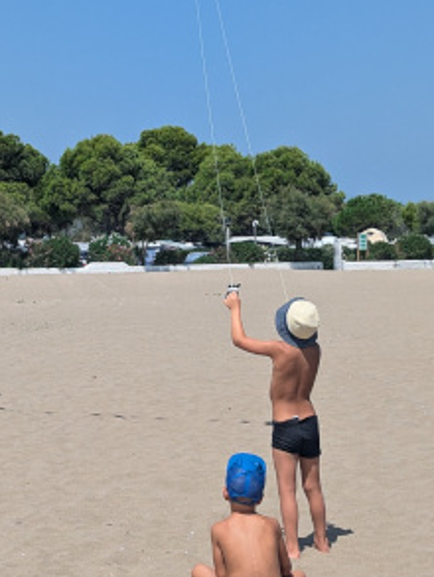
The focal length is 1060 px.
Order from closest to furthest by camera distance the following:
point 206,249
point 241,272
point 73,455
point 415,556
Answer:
point 415,556 → point 73,455 → point 241,272 → point 206,249

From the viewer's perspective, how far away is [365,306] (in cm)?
2519

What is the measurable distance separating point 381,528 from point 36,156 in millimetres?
71157

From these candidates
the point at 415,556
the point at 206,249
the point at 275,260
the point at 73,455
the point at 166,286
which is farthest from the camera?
the point at 206,249

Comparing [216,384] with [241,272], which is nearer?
[216,384]

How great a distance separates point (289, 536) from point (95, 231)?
6855 cm

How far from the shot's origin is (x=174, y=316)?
2185 centimetres

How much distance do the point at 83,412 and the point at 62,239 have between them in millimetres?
38773

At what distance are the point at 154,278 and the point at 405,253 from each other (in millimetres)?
21423

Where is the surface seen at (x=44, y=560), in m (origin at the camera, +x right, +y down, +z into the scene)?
(-0.95, 1.48, 5.97)

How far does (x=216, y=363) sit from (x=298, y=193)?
157 feet

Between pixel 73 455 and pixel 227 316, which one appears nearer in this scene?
pixel 73 455

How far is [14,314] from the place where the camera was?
74.6 ft

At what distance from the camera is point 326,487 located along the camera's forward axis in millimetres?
7649

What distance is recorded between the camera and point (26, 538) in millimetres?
6378

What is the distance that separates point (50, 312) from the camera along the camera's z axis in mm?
23272

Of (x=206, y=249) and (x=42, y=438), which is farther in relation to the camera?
(x=206, y=249)

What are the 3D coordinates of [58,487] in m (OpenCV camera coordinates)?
(-1.11, 1.38, 7.58)

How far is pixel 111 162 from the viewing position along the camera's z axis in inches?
2759

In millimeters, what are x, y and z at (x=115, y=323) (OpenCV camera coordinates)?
(-1902, 656, 20008)

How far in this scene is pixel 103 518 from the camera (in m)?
6.77

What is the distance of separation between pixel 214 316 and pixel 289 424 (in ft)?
52.8

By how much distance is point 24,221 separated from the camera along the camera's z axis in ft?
158
